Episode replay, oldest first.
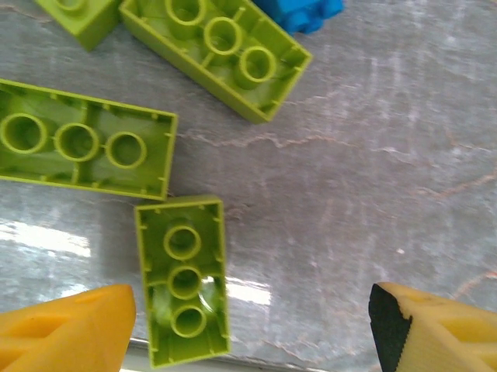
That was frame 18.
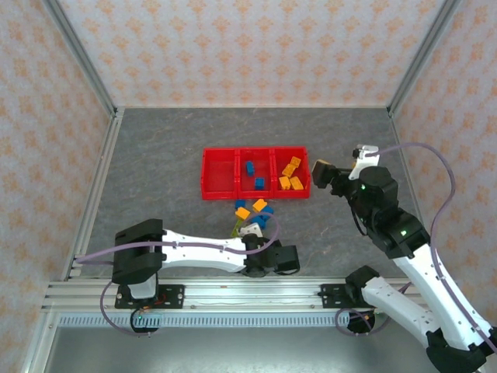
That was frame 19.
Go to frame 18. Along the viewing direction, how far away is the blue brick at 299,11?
109 mm
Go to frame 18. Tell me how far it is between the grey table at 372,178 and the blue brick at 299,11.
90 mm
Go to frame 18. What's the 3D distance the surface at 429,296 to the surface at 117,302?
85 mm
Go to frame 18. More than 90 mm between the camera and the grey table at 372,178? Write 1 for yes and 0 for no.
1
